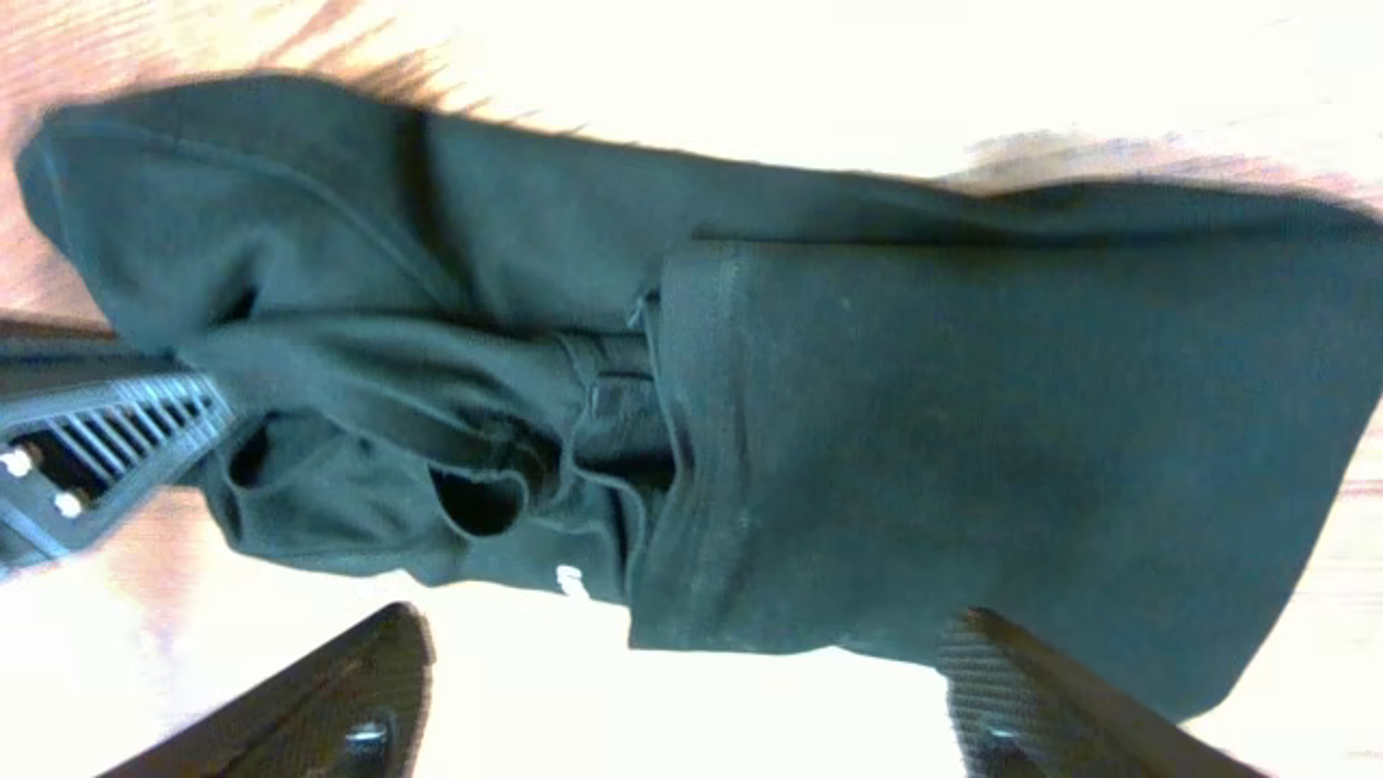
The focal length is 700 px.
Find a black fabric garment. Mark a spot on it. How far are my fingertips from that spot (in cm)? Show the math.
Where the fingertips would meet: pixel (683, 643), depth: about 9.5 cm
Black fabric garment: pixel (843, 403), depth: about 20.5 cm
Forward = object depth - fingertip depth = 20.5 - 9.5 = 11.0 cm
Right of the fingertips: about 4.7 cm
Down from the fingertips: about -3.0 cm
Straight-line distance = sqrt(forward^2 + right^2 + down^2) = sqrt(11.0^2 + 4.7^2 + (-3.0)^2) = 12.3 cm
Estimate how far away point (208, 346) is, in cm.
21.9
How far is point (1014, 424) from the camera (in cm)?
20.2
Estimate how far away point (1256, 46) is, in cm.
16.5
